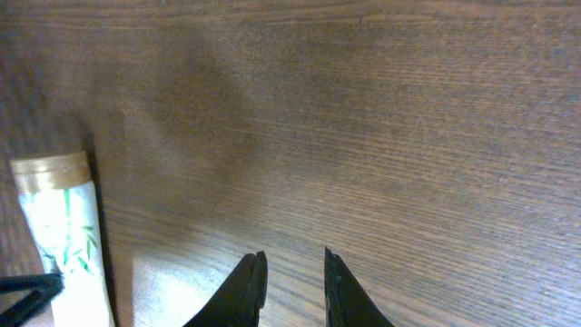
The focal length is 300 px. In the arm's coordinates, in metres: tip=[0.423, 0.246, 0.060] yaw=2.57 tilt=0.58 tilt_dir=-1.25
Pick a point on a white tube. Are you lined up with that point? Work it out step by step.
White tube: pixel (57, 199)
Where the gripper would land: (345, 221)
Gap right in the picture ≈ -0.210 m
Gap up in the picture ≈ -0.004 m
Picture right, in the arm's axes = (cos(yaw), sin(yaw)) = (cos(2.57), sin(2.57)) = (-0.841, 0.541)
Picture up, in the arm's axes = (-sin(yaw), cos(yaw)) = (-0.541, -0.841)
Move = gap right × picture right + gap up × picture up = -0.210 × (-0.841, 0.541) + (-0.004) × (-0.541, -0.841) = (0.179, -0.110) m
Goal = tip + move = (0.423, 0.246) + (0.179, -0.110) = (0.602, 0.136) m
Length of the move = √(0.179² + (-0.110)²) = 0.210 m
Lined up (within 0.02 m)? 0.210 ≥ 0.02, so no
